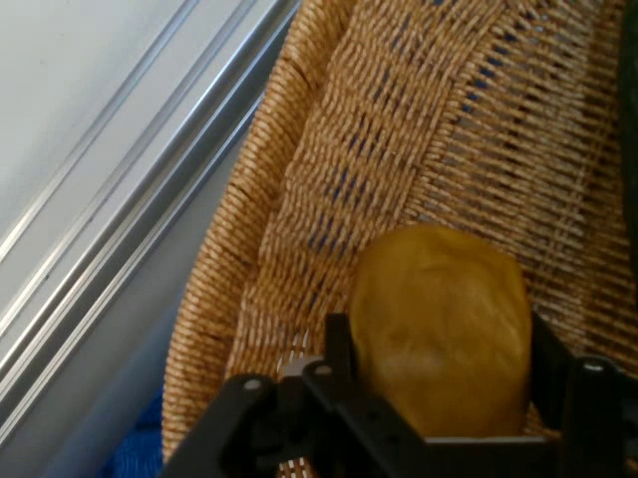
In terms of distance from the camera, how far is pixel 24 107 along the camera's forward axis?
0.34 m

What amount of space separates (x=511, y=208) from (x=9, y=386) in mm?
291

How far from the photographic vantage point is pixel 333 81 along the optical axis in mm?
224

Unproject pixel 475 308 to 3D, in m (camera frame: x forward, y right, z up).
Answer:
(0.154, 0.040, -0.018)

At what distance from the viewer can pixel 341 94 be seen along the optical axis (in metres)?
0.23

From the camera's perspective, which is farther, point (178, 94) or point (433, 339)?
point (178, 94)

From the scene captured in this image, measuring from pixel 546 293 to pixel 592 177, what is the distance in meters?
0.05

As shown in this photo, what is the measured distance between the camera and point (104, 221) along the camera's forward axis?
0.34 meters

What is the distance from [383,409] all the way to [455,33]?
0.573 ft

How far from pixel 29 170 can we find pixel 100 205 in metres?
0.05

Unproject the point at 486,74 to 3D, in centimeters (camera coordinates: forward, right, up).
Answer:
(24.0, 6.6, 6.5)

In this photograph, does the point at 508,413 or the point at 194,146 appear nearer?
the point at 508,413

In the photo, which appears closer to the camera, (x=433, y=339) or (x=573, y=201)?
(x=433, y=339)

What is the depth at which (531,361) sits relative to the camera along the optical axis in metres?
0.16

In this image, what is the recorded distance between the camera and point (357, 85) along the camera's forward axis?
22.9 centimetres

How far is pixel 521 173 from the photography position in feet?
0.78

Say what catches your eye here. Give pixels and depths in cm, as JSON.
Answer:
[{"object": "yellow-brown potato", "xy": [439, 323], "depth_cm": 15.3}]

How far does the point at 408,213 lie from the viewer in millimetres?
238
